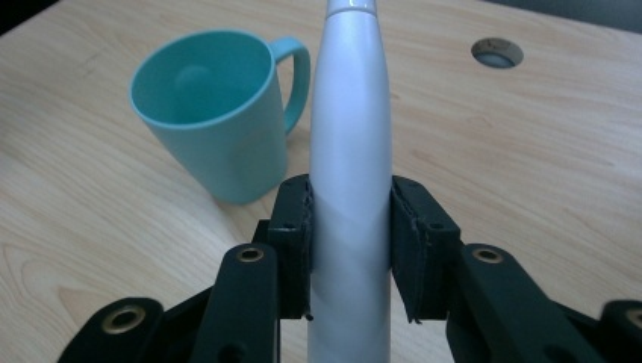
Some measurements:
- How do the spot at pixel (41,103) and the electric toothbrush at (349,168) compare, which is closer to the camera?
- The electric toothbrush at (349,168)
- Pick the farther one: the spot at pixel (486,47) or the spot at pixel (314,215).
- The spot at pixel (486,47)
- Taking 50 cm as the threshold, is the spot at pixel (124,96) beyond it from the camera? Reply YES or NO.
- NO
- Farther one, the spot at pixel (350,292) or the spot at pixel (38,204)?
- The spot at pixel (38,204)
